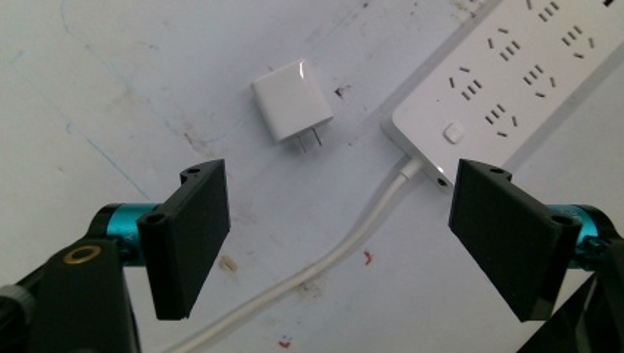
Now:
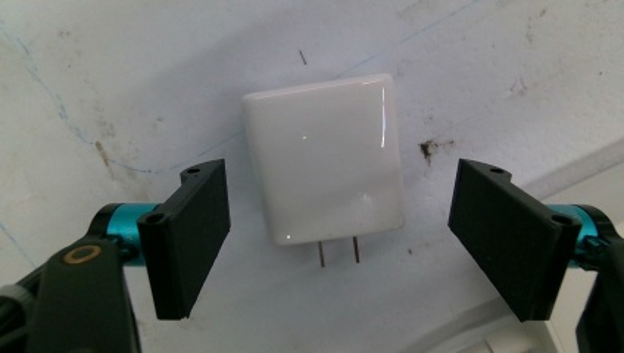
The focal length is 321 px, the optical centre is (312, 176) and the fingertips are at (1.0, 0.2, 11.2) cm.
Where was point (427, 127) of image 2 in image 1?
[335, 83]
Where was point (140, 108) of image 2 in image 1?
[203, 111]
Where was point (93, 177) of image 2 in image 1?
[185, 152]
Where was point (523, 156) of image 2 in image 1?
[383, 83]
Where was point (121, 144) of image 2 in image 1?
[196, 131]
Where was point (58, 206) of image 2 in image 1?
[169, 173]
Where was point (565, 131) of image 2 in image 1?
[397, 67]
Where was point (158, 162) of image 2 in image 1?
[216, 134]
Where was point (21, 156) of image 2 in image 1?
[149, 151]
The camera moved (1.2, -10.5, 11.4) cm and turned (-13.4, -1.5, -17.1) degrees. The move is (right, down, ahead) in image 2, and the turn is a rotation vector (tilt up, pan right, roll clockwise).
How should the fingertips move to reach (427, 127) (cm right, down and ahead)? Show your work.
Match in image 1: (335, 83)
Lens distortion: small
Corrected for the turn = (335, 83) rotated by (13.4, 1.5, 17.1) degrees = (387, 9)
Parallax in y = 9 - 127 = -118 px
Pixels from centre = 9 - 176 = -167 px
Depth = (focal length * move down - pixels from centre * move ahead) / parallax = (321 * (-10.5) - (-167) * 11.4) / (-118) = (-3370.5 - (-1903.8)) / (-118) = -1466.7 / (-118) = 12.4 cm
Right of the camera = (x - centre x) * depth / focal length = (427 - 312) * 12.4 / 321 = 4.4 cm
Down from the camera = (y - centre y) * depth / focal length = (127 - 176) * 12.4 / 321 = -1.9 cm
Offset = (right, down, depth) - fingertips = (4.4, -1.9, 12.4) - (1.0, 0.2, 11.2) = (3.4, -2.1, 1.2) cm
Would closing now pinch that exact spot? no
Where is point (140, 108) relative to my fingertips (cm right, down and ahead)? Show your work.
Match in image 1: (203, 111)
Lens distortion: small
Corrected for the turn = (203, 111) rotated by (13.4, 1.5, 17.1) degrees = (240, -2)
Parallax in y = -2 - 108 = -110 px
Pixels from centre = -2 - 176 = -178 px
Depth = (focal length * move down - pixels from centre * move ahead) / parallax = (321 * (-10.5) - (-178) * 11.4) / (-110) = (-3370.5 - (-2029.2)) / (-110) = -1341.3 / (-110) = 12.2 cm
Right of the camera = (x - centre x) * depth / focal length = (140 - 312) * 12.2 / 321 = -6.5 cm
Down from the camera = (y - centre y) * depth / focal length = (108 - 176) * 12.2 / 321 = -2.6 cm
Offset = (right, down, depth) - fingertips = (-6.5, -2.6, 12.2) - (1.0, 0.2, 11.2) = (-7.5, -2.8, 1.0) cm
Would closing now pinch that exact spot? no
